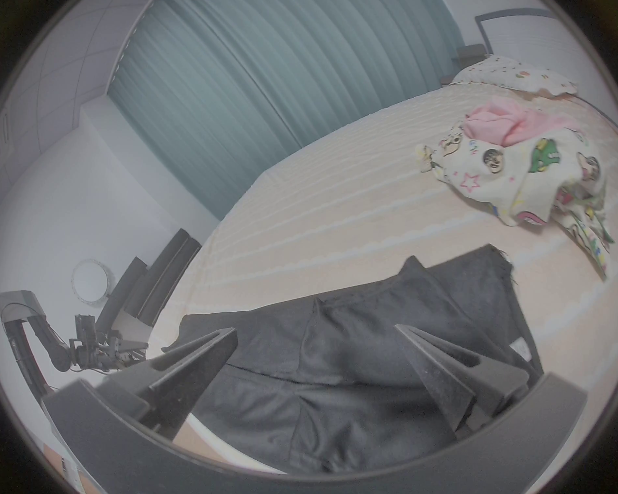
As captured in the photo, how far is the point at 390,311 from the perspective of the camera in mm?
154

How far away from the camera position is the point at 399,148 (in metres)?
0.37

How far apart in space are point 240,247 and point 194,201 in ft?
7.34

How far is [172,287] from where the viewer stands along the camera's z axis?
1.56m

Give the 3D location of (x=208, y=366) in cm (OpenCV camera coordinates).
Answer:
(-4.6, 5.5, 6.1)

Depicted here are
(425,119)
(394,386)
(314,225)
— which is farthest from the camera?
(425,119)

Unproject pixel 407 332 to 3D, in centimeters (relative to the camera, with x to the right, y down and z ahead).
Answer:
(5.3, 4.6, 7.7)

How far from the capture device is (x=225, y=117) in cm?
127.4

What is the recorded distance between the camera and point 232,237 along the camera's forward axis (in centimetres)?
60.7

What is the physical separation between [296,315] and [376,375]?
4.79 inches

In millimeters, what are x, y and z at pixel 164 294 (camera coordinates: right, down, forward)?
(-1593, 522, 1482)

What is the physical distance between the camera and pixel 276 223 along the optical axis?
1.483ft

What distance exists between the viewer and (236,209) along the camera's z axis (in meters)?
0.94

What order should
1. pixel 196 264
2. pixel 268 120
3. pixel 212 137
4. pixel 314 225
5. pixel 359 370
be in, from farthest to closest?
pixel 212 137
pixel 268 120
pixel 196 264
pixel 314 225
pixel 359 370

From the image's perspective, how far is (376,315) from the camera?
0.16 m

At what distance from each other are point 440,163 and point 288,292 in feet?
1.02

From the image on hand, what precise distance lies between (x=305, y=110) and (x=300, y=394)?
1.64m

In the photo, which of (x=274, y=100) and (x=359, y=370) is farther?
(x=274, y=100)

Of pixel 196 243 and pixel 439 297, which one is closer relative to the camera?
pixel 439 297

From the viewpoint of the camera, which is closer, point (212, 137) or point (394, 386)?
point (394, 386)

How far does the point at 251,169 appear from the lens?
1690mm

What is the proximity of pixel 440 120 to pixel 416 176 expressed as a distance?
327 millimetres

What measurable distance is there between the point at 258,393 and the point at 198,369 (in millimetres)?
159
